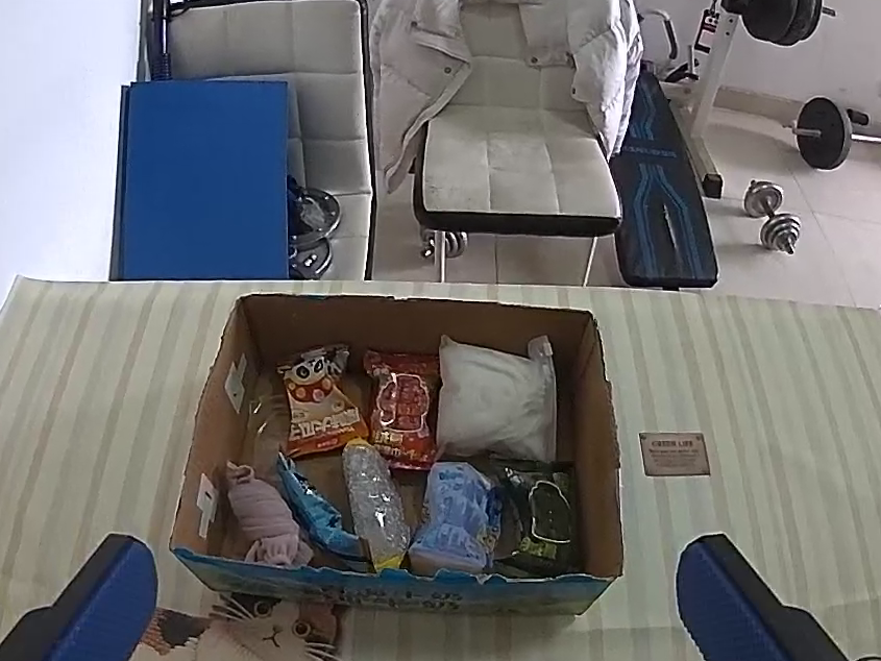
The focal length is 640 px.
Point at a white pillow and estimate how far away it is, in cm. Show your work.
Position in the image: (498, 401)
Edges: (439, 396), (556, 399)
Apparent span = √((556 - 439)² + (399 - 396)²) = 117 px
Actual span ≈ 10.4 cm
Depth = focal length × actual span / apparent span = 640 × 10.4 / 117 = 56.9 cm
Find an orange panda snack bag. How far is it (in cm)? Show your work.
Position in the image: (324, 416)
Edges: (304, 354), (329, 450)
Apparent span = √((329 - 304)² + (450 - 354)²) = 99 px
Actual span ≈ 9.6 cm
Depth = focal length × actual span / apparent span = 640 × 9.6 / 99 = 62.1 cm
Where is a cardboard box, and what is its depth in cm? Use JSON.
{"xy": [243, 401], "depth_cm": 59.0}
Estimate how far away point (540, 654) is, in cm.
48.4
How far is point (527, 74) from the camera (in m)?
1.367
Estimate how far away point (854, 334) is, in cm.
68.5
